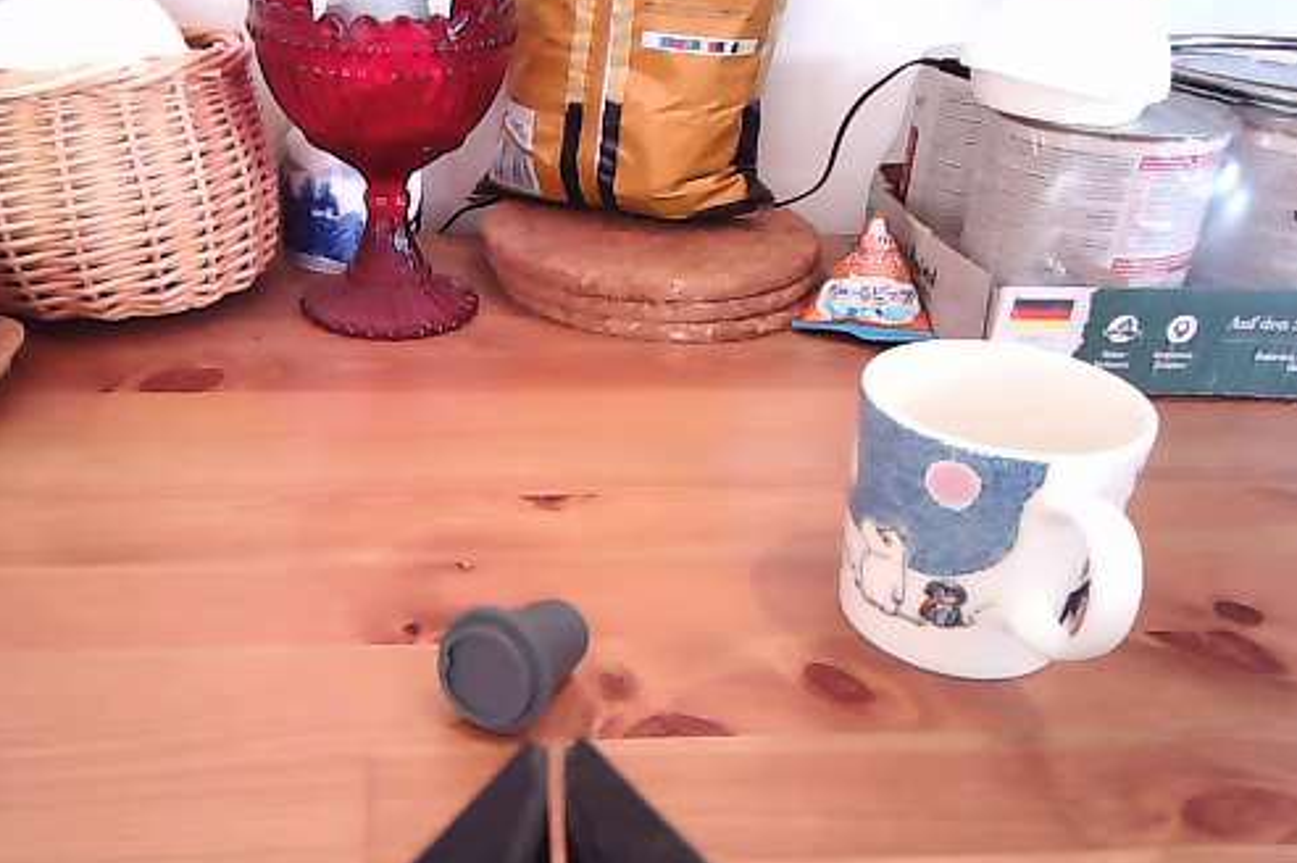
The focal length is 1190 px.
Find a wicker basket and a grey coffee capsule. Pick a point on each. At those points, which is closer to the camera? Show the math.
Wicker basket: pixel (51, 180), depth: about 55.4 cm
Grey coffee capsule: pixel (516, 664), depth: about 33.5 cm
Comparison: 33.5 < 55.4
Closer: grey coffee capsule
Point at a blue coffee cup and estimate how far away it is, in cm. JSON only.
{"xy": [985, 506], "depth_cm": 35.0}
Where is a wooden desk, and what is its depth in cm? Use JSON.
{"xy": [51, 664], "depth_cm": 37.9}
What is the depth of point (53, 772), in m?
0.338
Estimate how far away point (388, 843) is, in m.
0.317
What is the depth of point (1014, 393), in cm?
40.4
